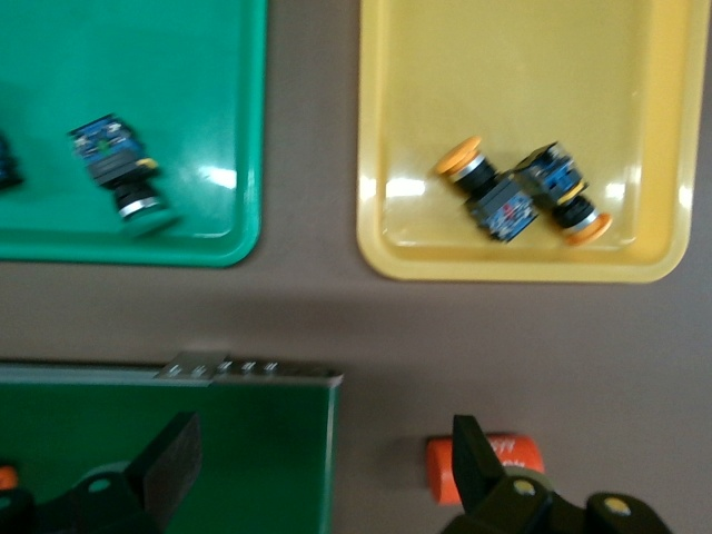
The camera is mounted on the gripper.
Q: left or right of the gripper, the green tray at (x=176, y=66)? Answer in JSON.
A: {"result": "left"}
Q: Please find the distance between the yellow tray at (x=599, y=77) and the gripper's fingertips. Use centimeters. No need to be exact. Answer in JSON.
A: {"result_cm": 35}
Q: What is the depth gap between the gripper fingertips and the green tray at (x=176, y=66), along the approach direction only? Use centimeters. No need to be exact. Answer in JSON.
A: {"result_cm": 18}
